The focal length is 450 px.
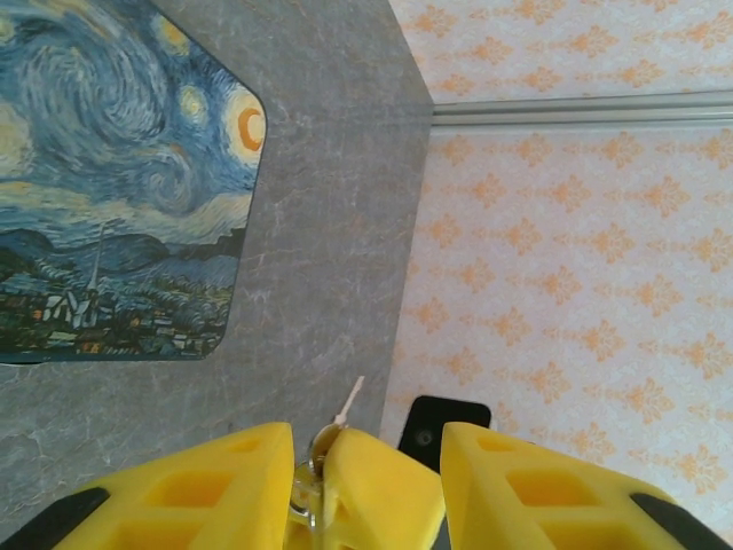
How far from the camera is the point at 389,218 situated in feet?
1.969

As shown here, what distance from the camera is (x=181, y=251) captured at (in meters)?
0.185

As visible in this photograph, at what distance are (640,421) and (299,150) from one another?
560 millimetres

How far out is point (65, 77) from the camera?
0.445 ft

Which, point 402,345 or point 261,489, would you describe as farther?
point 402,345

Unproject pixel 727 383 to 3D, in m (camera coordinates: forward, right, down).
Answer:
(0.565, 0.465, 0.136)

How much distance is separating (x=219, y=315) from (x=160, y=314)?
3.5cm

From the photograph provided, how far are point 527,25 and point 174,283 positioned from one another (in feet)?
1.836

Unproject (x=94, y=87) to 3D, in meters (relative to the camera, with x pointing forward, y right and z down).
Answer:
(0.144, -0.086, -0.061)

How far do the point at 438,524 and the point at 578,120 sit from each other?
71.1 centimetres

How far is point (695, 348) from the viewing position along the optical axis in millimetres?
585

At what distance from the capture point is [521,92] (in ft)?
2.272

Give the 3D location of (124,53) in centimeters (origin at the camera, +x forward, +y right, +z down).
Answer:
(15.1, -8.0, -7.6)

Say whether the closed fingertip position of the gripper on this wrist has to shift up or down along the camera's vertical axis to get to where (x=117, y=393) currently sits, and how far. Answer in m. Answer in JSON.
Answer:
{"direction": "down", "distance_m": 0.031}

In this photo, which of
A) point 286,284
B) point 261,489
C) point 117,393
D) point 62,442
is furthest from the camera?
point 286,284

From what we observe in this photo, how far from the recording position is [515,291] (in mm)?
686

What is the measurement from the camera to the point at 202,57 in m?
0.182

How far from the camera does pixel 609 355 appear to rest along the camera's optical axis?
621mm

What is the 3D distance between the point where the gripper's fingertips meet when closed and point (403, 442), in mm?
122

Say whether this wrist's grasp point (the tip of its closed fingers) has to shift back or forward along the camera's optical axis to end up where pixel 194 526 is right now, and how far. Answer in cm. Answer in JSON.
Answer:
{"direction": "back", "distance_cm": 3.6}

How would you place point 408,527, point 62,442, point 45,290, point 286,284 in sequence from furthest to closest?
point 286,284 → point 62,442 → point 45,290 → point 408,527

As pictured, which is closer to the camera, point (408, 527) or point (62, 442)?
point (408, 527)

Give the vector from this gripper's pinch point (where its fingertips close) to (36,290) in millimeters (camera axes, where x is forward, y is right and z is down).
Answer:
(42, -100, -30)

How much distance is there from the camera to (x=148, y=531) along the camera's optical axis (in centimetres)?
5.9

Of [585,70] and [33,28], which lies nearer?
[33,28]

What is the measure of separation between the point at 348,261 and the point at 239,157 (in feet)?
0.970

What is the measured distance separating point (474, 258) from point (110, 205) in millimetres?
626
